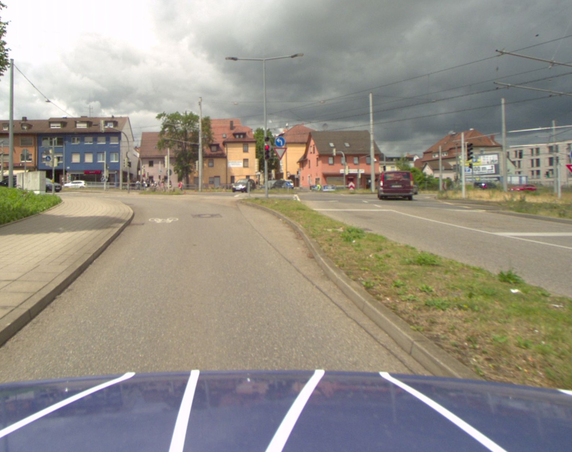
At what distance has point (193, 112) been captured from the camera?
5466 centimetres

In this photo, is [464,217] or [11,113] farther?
[11,113]

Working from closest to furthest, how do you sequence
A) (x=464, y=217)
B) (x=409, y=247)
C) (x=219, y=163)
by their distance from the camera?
(x=409, y=247) < (x=464, y=217) < (x=219, y=163)

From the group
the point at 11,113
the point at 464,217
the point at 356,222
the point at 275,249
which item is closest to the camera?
the point at 275,249

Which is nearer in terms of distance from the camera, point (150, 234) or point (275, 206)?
point (150, 234)

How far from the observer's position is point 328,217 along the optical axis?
14.9m

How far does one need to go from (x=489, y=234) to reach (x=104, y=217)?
470 inches

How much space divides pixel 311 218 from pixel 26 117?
221ft

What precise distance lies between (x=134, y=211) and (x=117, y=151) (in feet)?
157

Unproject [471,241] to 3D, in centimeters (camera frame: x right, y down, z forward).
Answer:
(417, 30, 1029)

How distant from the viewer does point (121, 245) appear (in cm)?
850

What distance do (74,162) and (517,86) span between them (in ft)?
192

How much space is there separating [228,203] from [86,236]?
12.0 m

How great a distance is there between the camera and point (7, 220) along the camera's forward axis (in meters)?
9.67

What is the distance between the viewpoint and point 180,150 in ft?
180

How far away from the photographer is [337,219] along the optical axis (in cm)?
1435

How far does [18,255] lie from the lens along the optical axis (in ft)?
21.2

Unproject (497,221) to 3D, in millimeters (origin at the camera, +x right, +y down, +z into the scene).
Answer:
(6639, -257, 14382)

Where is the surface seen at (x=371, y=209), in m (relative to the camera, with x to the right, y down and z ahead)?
(3.64, -0.87, 18.71)

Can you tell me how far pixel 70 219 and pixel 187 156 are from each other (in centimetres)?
4766

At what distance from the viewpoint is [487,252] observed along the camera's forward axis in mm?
8990

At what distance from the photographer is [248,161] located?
62.6 metres

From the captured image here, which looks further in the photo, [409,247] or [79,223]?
[79,223]
